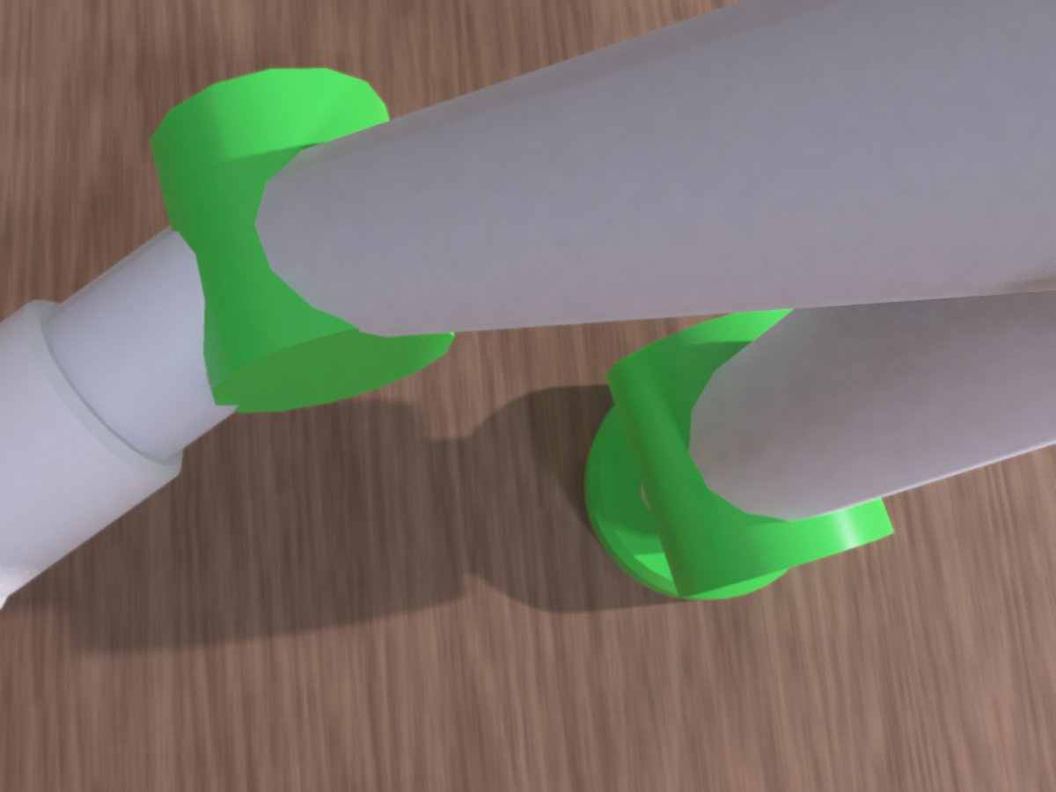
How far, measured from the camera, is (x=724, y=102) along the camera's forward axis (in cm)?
16.1

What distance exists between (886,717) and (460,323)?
28.7cm

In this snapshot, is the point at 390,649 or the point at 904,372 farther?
the point at 390,649

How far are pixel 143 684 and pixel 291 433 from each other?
0.12 metres

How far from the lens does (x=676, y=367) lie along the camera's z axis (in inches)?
12.55

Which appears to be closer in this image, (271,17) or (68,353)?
(68,353)

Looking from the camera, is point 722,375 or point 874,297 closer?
point 874,297

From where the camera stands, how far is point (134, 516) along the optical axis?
1.434 feet

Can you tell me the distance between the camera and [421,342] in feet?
0.99

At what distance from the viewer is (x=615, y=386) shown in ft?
1.12

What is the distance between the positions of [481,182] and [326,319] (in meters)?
0.08

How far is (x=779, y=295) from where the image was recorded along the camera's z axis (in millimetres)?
175

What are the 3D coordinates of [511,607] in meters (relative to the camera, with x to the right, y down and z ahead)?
(-0.007, 0.089, 0.431)

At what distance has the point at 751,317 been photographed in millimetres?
317

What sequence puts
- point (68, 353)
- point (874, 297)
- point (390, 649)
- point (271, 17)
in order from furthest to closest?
point (271, 17), point (390, 649), point (68, 353), point (874, 297)

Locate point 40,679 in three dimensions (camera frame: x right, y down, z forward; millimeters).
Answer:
(-201, 117, 423)

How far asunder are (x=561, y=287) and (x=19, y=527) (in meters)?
0.18

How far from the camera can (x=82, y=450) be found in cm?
28.3

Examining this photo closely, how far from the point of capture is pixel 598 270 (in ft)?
0.63

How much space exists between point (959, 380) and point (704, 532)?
13.6 centimetres

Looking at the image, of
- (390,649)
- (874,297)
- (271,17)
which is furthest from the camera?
(271,17)

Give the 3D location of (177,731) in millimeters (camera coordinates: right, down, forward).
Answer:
(-143, 137, 419)

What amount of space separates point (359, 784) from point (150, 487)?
0.18 metres
